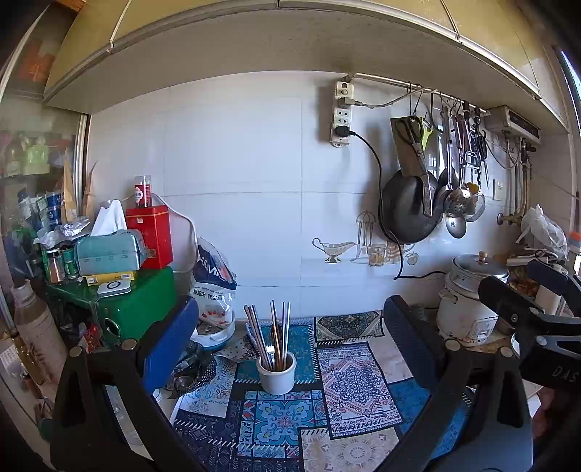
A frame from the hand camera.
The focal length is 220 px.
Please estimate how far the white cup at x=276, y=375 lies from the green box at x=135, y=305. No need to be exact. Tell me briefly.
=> The distance is about 37 centimeters.
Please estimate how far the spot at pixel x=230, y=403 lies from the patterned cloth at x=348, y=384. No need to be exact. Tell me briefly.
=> The distance is about 30 centimeters.
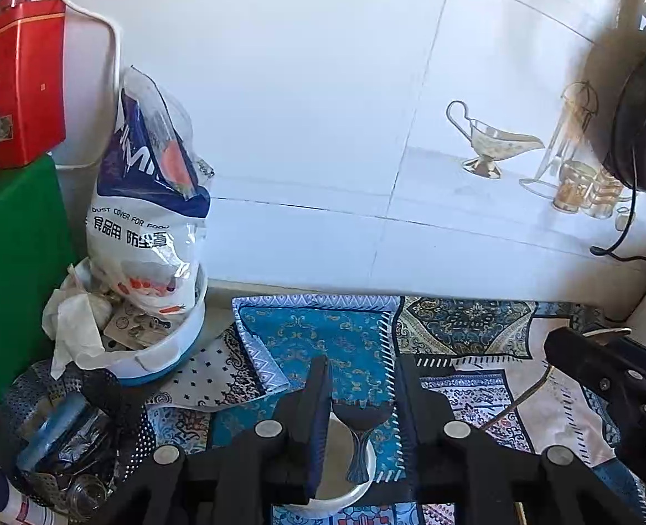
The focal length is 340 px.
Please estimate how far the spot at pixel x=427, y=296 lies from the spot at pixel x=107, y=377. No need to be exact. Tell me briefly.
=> The distance is about 43 centimeters.
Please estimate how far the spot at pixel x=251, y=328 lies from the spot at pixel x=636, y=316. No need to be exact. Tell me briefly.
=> The distance is about 67 centimeters.
